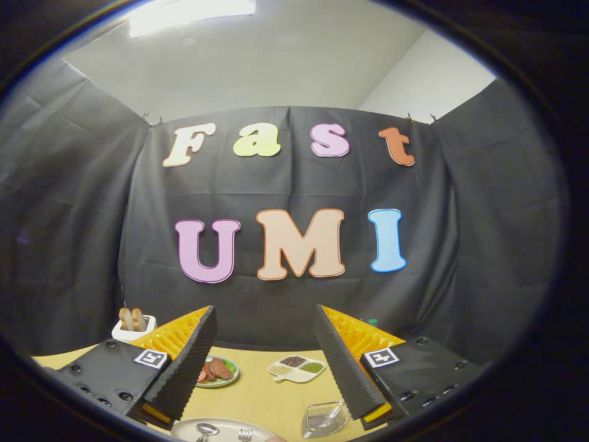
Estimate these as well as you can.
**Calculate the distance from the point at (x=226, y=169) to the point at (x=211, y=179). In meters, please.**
0.089 m.

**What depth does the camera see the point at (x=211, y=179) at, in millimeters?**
856 mm.

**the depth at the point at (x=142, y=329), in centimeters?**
38.1 cm.

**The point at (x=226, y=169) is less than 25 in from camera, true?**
No.

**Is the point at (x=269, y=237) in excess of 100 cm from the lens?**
No.

